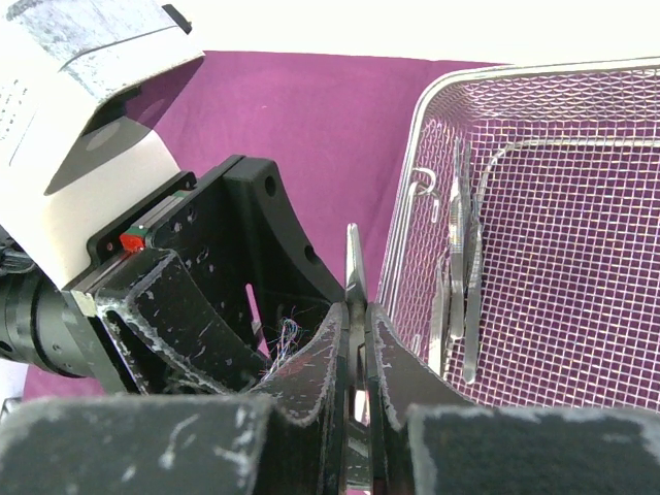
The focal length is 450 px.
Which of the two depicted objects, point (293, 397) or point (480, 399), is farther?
point (480, 399)

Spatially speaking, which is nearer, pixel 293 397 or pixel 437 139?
pixel 293 397

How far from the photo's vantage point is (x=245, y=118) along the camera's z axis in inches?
19.25

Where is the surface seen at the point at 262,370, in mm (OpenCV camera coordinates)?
(-22, 41, 150)

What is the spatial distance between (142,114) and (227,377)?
8.2cm

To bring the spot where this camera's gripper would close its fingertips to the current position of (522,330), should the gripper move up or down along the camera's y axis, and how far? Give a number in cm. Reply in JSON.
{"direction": "down", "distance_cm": 3.1}

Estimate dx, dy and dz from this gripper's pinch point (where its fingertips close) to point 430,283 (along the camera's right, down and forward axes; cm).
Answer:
(5.7, 0.2, 14.4)

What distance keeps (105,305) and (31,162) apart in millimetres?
41

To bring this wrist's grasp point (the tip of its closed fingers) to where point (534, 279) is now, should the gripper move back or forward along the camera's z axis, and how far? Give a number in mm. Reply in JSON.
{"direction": "forward", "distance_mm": 122}

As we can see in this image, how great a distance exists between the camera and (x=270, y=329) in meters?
0.193

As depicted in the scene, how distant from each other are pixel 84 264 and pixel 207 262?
0.123ft

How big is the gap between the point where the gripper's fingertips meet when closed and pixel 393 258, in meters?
0.119

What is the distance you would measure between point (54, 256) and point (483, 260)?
0.798 feet

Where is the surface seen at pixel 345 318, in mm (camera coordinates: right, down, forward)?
(5, 20, 127)

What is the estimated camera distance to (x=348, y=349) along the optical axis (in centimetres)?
10.4

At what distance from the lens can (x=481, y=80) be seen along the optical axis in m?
0.249

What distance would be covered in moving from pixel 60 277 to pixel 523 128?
27.1 centimetres

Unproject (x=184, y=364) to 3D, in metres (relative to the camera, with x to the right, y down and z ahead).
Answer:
(-0.041, 0.033, 0.129)

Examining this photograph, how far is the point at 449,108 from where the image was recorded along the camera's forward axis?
0.275m

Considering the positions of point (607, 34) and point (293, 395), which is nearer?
point (293, 395)

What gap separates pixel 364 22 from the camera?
40.0cm

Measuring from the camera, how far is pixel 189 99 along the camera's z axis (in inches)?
22.29

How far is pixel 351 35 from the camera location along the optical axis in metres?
0.408

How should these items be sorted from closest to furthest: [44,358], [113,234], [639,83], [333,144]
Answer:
[113,234] < [44,358] < [639,83] < [333,144]

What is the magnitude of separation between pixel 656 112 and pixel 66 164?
275 millimetres

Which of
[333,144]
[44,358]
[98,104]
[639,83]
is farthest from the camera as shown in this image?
[333,144]

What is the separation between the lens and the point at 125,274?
12.5 cm
